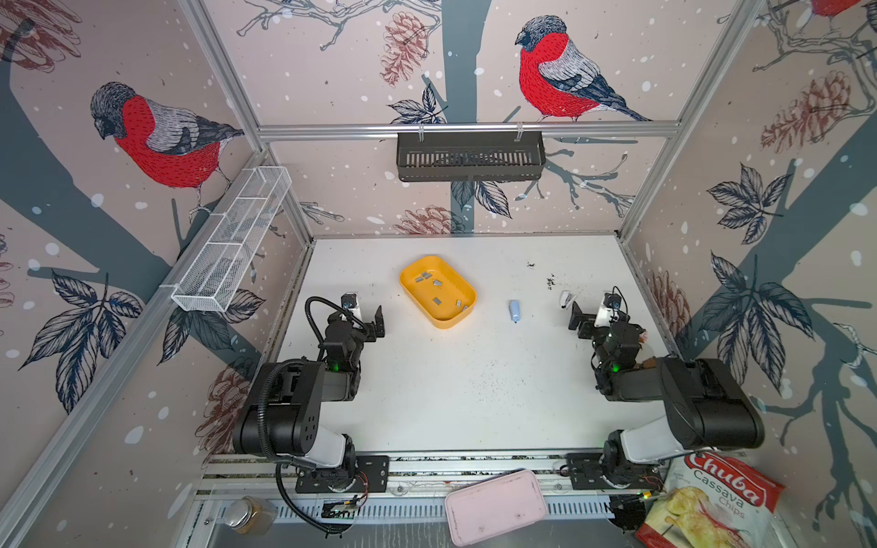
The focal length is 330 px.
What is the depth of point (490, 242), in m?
1.255
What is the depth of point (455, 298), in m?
1.057
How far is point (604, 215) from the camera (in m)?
1.217
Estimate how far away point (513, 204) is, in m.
1.187
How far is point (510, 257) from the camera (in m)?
1.157
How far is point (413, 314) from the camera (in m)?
1.018
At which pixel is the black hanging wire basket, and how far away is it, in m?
(445, 157), 1.075 m
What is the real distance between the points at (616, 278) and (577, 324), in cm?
35.6
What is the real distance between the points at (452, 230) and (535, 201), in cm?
32.0
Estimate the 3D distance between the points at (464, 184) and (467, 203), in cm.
8.1
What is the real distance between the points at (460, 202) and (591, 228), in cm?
51.5
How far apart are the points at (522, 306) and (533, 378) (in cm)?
22.6
